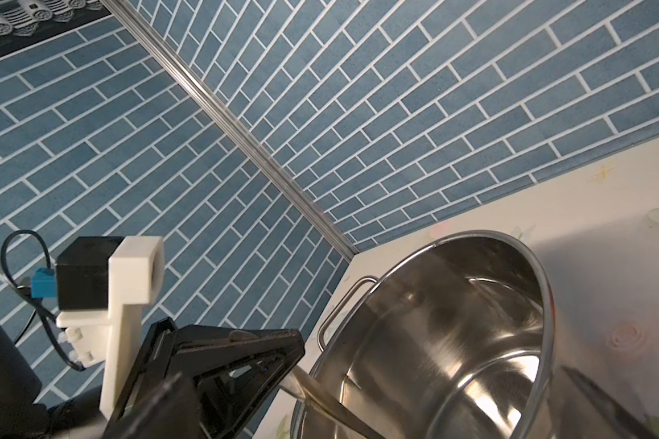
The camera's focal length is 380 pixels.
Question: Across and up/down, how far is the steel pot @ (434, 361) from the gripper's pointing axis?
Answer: The in-plane displacement from the gripper axis to the steel pot @ (434, 361) amounts to 8.3 cm right and 30.5 cm down.

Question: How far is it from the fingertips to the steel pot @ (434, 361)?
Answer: The steel pot @ (434, 361) is located 40.3 cm from the end effector's fingertips.

